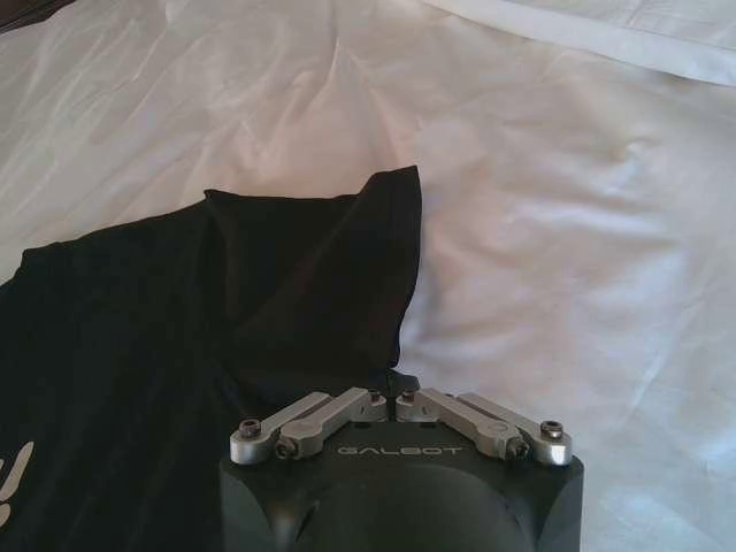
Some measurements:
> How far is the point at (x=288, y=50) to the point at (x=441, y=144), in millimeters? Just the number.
312
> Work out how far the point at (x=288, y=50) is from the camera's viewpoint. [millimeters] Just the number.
548
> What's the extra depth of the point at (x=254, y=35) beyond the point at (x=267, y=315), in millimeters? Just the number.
335
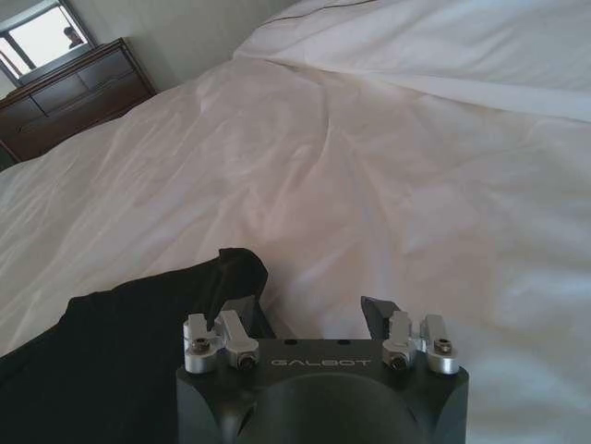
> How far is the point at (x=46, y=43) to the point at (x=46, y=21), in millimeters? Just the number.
144
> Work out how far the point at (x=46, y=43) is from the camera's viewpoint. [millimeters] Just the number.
2692
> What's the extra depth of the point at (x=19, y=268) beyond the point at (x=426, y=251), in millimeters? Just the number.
266
